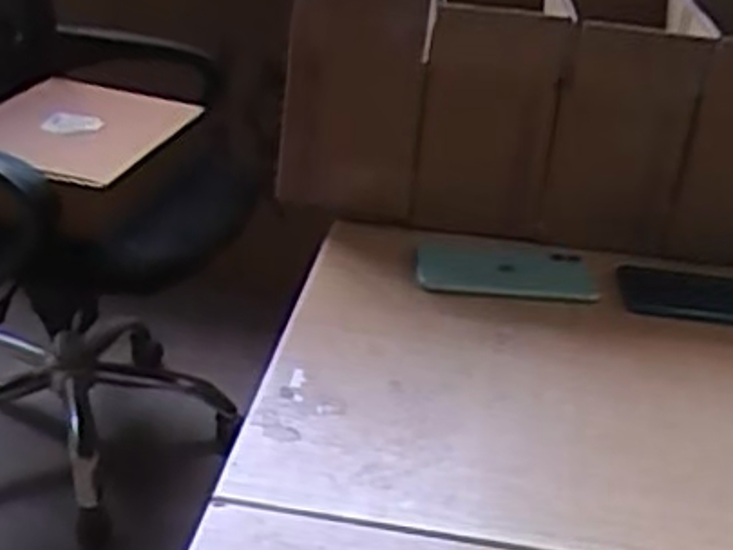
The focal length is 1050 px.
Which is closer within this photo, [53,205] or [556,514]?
[556,514]

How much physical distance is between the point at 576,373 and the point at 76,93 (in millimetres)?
1122

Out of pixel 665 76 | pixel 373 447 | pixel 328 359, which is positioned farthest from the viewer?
pixel 665 76

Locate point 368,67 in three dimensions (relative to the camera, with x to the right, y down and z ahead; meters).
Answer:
(0.002, -0.173, 0.886)

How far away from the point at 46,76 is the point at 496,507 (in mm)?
1367

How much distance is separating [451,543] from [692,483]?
15.9 cm

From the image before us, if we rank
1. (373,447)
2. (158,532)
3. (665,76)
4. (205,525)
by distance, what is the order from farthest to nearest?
(158,532)
(665,76)
(373,447)
(205,525)

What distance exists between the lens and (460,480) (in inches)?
24.52

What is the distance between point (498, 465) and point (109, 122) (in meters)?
1.069

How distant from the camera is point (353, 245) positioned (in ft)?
2.944

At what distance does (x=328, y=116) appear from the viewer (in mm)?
902

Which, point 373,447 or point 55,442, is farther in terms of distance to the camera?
point 55,442

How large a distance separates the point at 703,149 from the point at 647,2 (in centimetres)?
22.2

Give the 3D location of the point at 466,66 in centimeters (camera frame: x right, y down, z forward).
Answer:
(8.2, -17.1, 86.4)

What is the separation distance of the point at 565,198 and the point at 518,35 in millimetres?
139

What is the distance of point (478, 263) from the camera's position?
2.825ft

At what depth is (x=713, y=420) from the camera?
0.695m

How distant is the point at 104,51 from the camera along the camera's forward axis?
1746mm

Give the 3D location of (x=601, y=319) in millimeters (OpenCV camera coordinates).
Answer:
(182, 34, 806)

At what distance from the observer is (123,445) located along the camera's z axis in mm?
1754

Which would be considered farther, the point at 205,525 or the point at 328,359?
the point at 328,359

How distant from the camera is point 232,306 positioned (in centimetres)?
191.2

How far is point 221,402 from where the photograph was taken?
182.0 cm
